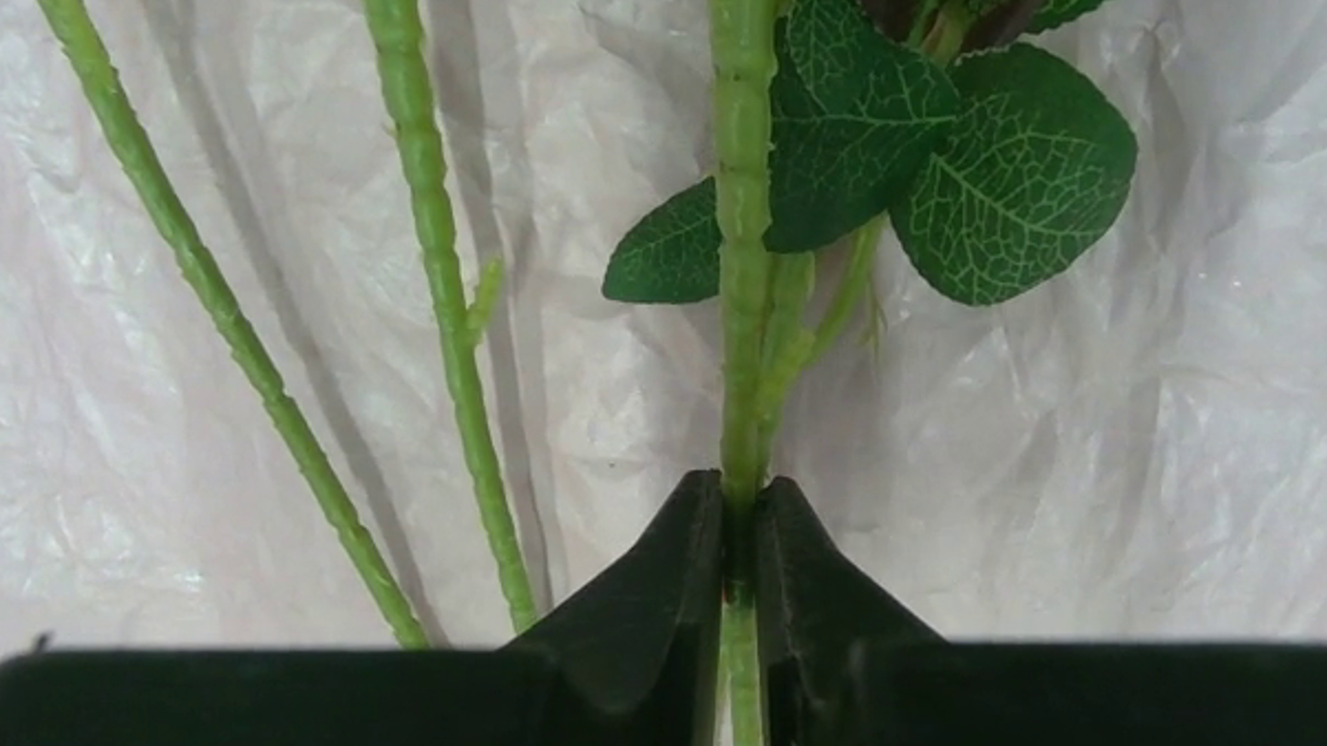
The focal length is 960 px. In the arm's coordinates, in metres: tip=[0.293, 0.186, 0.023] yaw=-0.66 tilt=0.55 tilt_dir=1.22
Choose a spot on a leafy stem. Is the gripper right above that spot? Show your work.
Leafy stem: pixel (171, 210)
Where the gripper would land: (746, 472)
Offset right in the image ~ -0.090 m
Offset up in the image ~ 0.043 m
Image right, in the arm's axes = (cos(yaw), sin(yaw)) = (cos(-0.66), sin(-0.66)) = (0.790, -0.613)
Image up, in the arm's axes = (-sin(yaw), cos(yaw)) = (0.613, 0.790)
Move = offset right * image right + offset up * image up = -0.090 * (0.790, -0.613) + 0.043 * (0.613, 0.790) = (-0.045, 0.089) m
Goal = tip + move = (0.293, 0.186) + (-0.045, 0.089) = (0.248, 0.275) m
Distance to move = sqrt((-0.045)**2 + 0.089**2) = 0.100 m
Lined up (within 0.02 m)? 0.100 >= 0.02, so no
